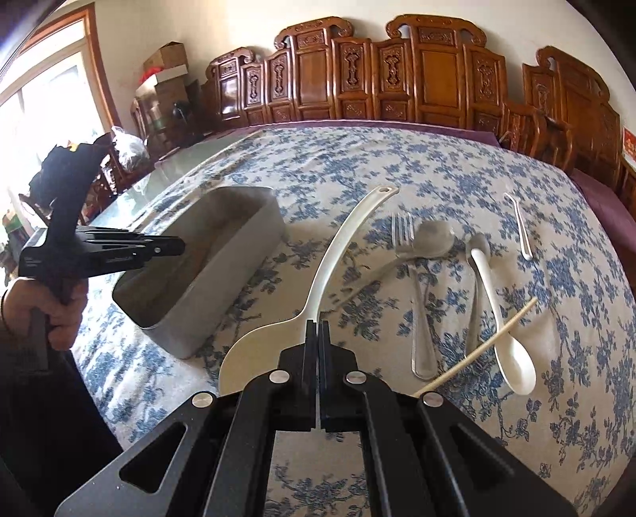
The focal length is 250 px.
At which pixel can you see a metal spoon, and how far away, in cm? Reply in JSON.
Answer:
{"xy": [435, 237], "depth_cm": 23.3}

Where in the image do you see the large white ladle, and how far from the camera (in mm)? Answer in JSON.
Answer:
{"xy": [328, 261], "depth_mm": 133}

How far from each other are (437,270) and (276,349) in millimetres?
173

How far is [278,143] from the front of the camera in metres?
0.59

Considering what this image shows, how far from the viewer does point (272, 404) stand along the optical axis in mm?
66

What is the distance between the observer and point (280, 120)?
1354 mm

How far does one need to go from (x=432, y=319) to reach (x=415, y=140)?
47.6 centimetres

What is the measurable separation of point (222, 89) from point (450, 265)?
6.538 feet

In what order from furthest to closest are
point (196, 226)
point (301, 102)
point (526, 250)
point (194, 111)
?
point (194, 111), point (301, 102), point (196, 226), point (526, 250)

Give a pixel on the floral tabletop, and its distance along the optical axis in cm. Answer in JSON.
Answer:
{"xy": [457, 167], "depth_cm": 37.2}

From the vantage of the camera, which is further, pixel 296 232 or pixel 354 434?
pixel 296 232

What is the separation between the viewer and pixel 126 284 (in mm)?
215

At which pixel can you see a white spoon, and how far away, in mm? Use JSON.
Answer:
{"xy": [513, 362], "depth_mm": 138}

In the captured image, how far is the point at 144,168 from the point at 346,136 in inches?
66.60

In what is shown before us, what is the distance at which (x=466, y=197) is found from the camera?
11.70 inches

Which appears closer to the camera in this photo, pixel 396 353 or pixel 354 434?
pixel 354 434

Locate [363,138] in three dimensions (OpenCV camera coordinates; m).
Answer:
(0.114, -0.315, 0.526)

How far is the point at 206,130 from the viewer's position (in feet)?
5.49

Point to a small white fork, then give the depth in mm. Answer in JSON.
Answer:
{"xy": [519, 223], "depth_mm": 234}

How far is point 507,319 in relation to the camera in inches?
6.58

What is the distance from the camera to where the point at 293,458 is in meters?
0.13

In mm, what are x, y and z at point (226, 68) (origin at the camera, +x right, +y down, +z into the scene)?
(-671, -1485, 1273)
